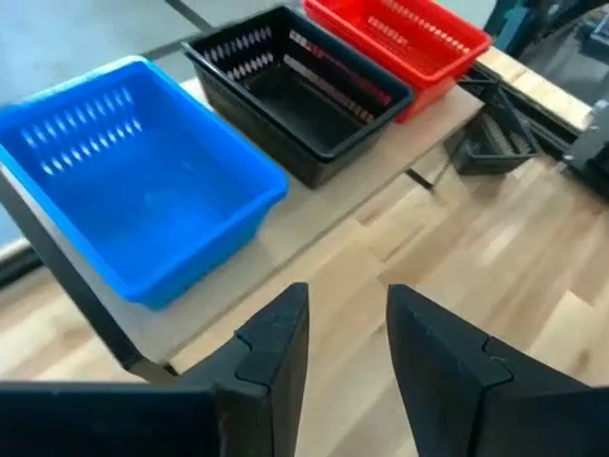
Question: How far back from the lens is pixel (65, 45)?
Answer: 1844 millimeters.

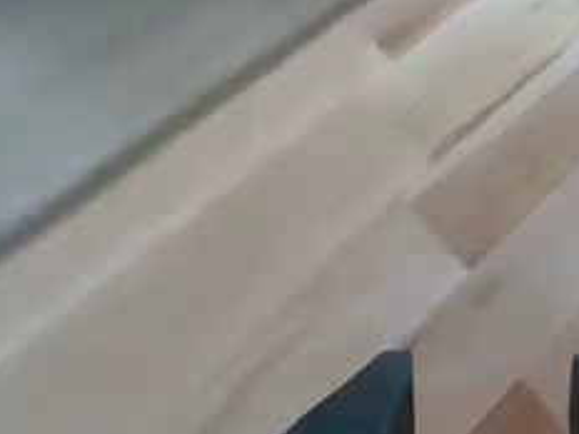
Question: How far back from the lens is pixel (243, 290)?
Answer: 316 millimeters.

